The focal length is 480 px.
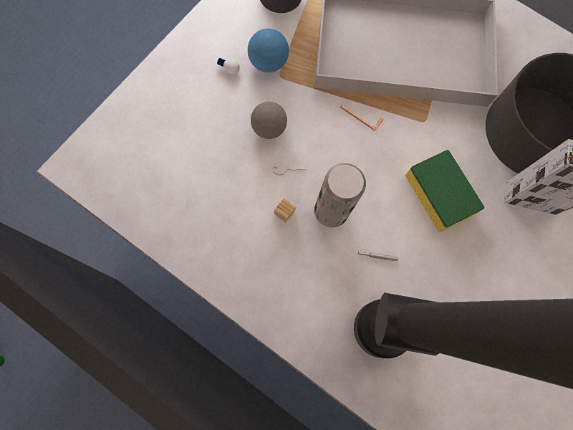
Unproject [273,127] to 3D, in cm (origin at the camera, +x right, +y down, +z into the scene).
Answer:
(-2.0, -13.0, 71.5)

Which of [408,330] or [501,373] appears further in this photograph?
[501,373]

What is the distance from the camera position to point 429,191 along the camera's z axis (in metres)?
0.71

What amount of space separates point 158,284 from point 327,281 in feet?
2.58

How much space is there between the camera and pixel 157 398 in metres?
0.42

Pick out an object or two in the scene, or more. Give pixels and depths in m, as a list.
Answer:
- ball (268, 120): 0.709 m
- hex key (362, 120): 0.771 m
- sponge (443, 190): 0.712 m

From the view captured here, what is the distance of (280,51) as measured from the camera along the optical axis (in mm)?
740

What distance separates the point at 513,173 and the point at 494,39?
0.22 metres

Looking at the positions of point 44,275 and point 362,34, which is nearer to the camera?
point 44,275

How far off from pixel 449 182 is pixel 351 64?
0.26m

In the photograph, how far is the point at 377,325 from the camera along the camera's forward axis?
56.4 cm

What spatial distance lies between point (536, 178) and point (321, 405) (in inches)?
34.62

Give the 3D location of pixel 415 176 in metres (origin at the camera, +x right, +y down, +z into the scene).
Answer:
(0.194, -0.058, 0.718)

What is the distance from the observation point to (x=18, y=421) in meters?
1.24

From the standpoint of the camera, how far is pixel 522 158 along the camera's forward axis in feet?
2.38

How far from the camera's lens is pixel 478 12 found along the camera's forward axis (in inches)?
33.01

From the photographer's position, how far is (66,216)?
55.03 inches

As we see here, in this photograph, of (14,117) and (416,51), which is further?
(14,117)
